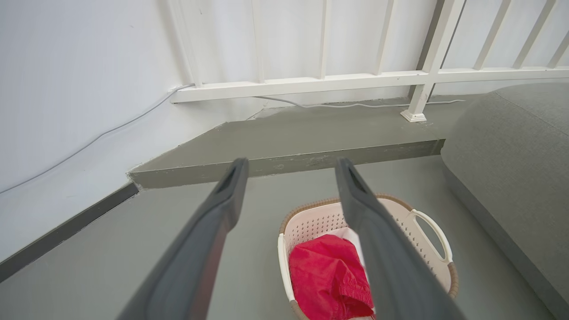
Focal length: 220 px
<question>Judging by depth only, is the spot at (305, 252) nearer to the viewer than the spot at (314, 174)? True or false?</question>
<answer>true</answer>
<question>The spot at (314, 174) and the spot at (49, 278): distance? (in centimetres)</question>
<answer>Roughly 74.5 cm in a straight line.</answer>
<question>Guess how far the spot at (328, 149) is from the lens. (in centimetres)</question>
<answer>71.7 cm.</answer>
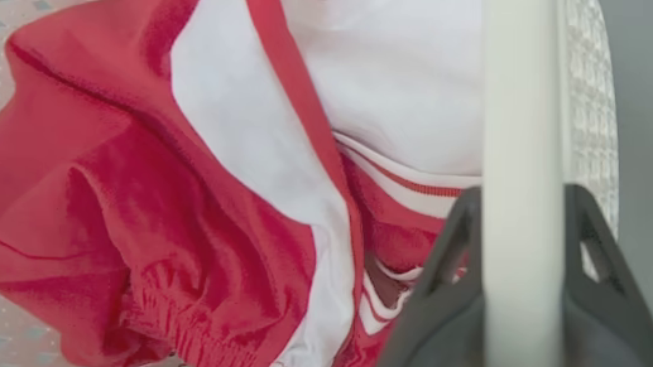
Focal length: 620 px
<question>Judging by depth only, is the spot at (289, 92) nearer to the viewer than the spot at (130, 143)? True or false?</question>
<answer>true</answer>
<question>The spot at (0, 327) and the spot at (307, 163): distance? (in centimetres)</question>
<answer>Roughly 17.5 cm in a straight line.</answer>
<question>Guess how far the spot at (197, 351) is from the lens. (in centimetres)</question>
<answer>22.8 cm.</answer>
